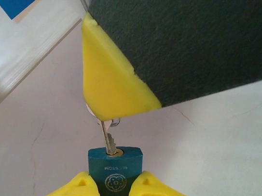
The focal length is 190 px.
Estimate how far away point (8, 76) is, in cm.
53.4
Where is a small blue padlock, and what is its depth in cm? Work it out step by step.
Pixel: (115, 168)
Edge pixels: (91, 175), (140, 173)
Span in pixels = √((140 - 91)² + (175 - 173)²) = 49 px
Actual span ≈ 2.3 cm
Distance = focal length · actual span / span in pixels = 190 · 2.3 / 49 = 8.9 cm
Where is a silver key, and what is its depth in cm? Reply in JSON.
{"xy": [108, 138], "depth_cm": 8.7}
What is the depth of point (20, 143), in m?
0.382
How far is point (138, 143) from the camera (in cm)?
27.8
